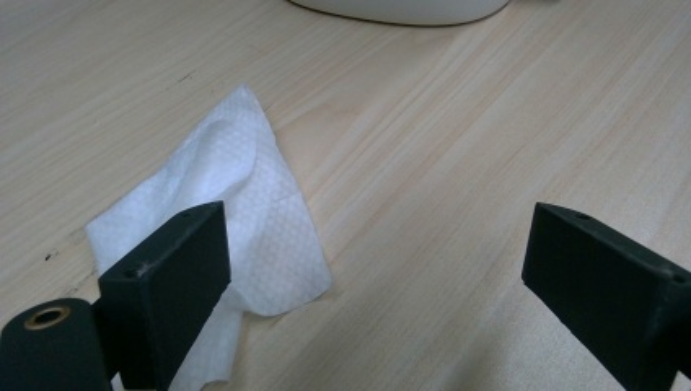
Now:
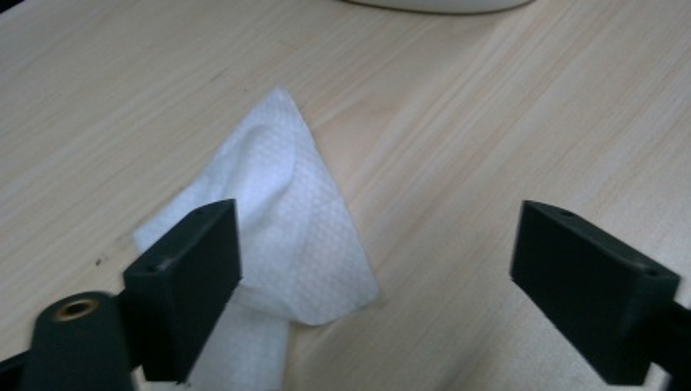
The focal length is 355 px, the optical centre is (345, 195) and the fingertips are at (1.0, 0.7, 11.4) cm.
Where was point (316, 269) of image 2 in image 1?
[272, 262]
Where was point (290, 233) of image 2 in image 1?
[248, 227]
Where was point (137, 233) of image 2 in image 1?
[92, 228]
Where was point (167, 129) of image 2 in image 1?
[130, 126]
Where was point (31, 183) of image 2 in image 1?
out of view
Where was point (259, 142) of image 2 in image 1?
[220, 137]
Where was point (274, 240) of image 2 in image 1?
[230, 233]
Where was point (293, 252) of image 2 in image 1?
[249, 245]
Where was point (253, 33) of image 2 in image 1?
[224, 37]
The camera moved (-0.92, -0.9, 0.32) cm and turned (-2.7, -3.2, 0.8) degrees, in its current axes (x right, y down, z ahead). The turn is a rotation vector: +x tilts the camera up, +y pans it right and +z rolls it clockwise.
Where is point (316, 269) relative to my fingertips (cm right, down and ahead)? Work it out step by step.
Match in image 1: (272, 262)
Lens distortion: small
With the camera's turn undone = (272, 262) rotated by (2.7, 3.2, -0.8) degrees = (294, 245)
Parallax in y = 245 - 269 = -24 px
Pixels from centre = 245 - 195 = 50 px
Depth = (focal length × move down - pixels from centre × move ahead) / parallax = (355 × (-0.9) - 50 × 0.32) / (-24) = (-319.5 - 16) / (-24) = -335.5 / (-24) = 14.0 cm
Right of the camera = (x - centre x) × depth / focal length = (316 - 345) × 14.0 / 355 = -1.1 cm
Down from the camera = (y - centre y) × depth / focal length = (269 - 195) × 14.0 / 355 = 2.9 cm
Offset = (right, down, depth) - fingertips = (-1.1, 2.9, 14.0) - (1.0, 0.7, 11.4) = (-2.1, 2.2, 2.6) cm
Between the fingers? no
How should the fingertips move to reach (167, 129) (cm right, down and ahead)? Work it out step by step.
Match in image 1: (130, 126)
Lens distortion: small
With the camera's turn undone = (130, 126) rotated by (2.7, 3.2, -0.8) degrees = (153, 114)
Parallax in y = 114 - 129 = -15 px
Pixels from centre = 114 - 195 = -81 px
Depth = (focal length × move down - pixels from centre × move ahead) / parallax = (355 × (-0.9) - (-81) × 0.32) / (-15) = (-319.5 - (-25.92)) / (-15) = -293.58 / (-15) = 19.6 cm
Right of the camera = (x - centre x) × depth / focal length = (167 - 345) × 19.6 / 355 = -9.8 cm
Down from the camera = (y - centre y) × depth / focal length = (129 - 195) × 19.6 / 355 = -3.6 cm
Offset = (right, down, depth) - fingertips = (-9.8, -3.6, 19.6) - (1.0, 0.7, 11.4) = (-10.8, -4.3, 8.2) cm
Between the fingers? no
